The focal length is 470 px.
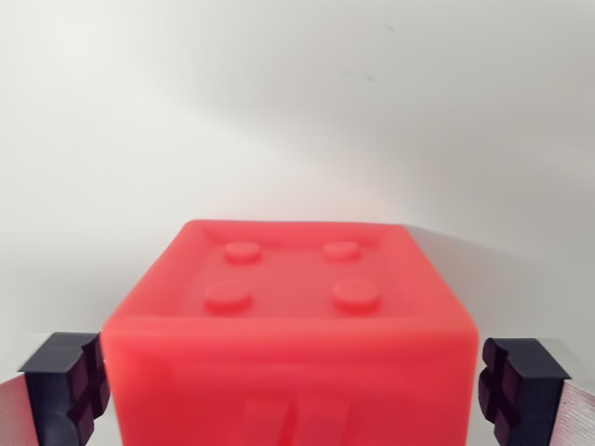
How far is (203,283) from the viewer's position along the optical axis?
0.084m

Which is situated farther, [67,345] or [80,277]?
[80,277]

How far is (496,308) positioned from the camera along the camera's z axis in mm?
123

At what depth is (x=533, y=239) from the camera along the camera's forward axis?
0.117 metres

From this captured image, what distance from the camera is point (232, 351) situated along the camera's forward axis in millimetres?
69

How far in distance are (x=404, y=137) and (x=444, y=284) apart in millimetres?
41

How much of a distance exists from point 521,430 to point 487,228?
47 millimetres

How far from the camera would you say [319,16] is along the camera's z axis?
10.2cm

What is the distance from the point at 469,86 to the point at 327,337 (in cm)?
6.9

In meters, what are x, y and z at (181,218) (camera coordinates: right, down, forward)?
(-0.030, -0.001, 0.116)

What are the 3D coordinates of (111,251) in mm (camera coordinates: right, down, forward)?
(-48, 7, 118)

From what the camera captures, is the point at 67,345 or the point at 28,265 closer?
the point at 67,345

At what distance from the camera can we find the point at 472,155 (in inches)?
4.37

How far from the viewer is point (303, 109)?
108mm

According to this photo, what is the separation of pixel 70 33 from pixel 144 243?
5.0 centimetres

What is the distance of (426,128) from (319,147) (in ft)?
0.082

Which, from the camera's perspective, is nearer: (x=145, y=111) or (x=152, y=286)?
(x=152, y=286)

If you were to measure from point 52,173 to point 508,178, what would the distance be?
0.108 m

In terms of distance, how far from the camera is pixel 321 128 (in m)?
0.109

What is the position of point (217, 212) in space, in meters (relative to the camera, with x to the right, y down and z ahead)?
(-0.021, -0.003, 0.115)

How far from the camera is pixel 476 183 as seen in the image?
0.113 meters
